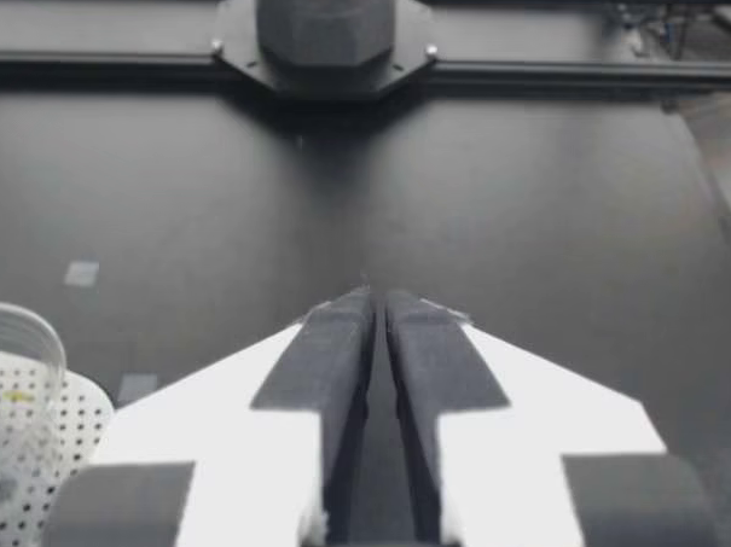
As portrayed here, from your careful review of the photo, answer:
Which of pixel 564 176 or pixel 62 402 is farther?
pixel 564 176

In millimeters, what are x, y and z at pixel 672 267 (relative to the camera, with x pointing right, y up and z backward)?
(224, 4, -554)

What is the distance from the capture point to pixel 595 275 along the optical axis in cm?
54.7

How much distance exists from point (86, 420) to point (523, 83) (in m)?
0.481

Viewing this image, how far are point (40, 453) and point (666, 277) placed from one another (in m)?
0.420

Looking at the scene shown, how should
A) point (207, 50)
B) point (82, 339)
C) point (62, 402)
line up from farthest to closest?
point (207, 50)
point (82, 339)
point (62, 402)

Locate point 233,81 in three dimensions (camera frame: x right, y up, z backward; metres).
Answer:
(-0.117, 0.172, -0.691)

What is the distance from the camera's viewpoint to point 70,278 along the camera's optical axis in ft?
1.732

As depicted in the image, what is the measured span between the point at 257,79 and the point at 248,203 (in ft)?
0.414

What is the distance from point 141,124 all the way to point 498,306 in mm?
335

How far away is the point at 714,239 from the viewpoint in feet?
1.889

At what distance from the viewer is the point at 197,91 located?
681mm

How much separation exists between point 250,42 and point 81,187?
20.0cm

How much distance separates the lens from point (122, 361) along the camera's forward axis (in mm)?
483

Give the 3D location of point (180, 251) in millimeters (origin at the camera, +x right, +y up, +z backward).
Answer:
(-130, 15, -548)

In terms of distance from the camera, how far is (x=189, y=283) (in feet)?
1.735

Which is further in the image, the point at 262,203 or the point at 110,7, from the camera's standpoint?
the point at 110,7

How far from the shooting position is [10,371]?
44.0 cm

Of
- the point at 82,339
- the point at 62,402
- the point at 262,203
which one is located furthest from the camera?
the point at 262,203

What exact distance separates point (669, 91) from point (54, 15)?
1.928ft

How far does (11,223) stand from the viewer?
0.561m

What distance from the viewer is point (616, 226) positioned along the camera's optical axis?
22.93 inches

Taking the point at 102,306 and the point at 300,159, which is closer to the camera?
the point at 102,306
